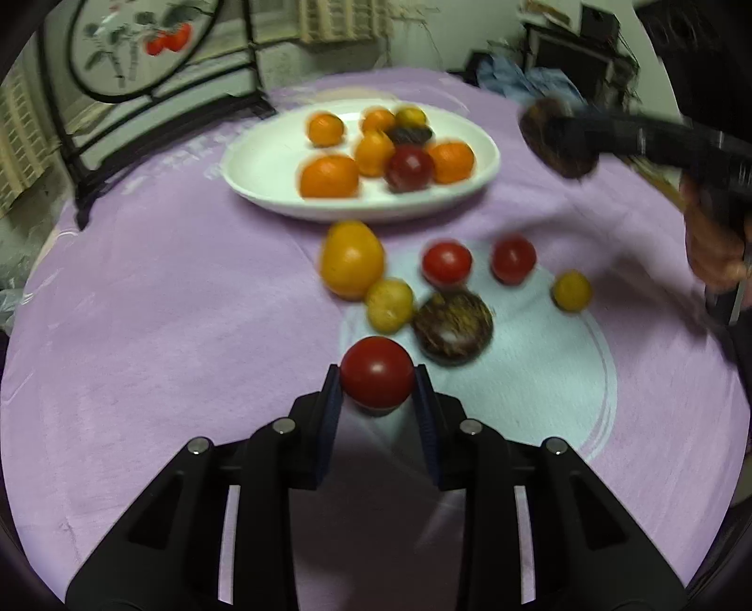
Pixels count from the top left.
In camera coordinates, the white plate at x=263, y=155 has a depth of 256mm.
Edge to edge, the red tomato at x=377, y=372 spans 30mm.
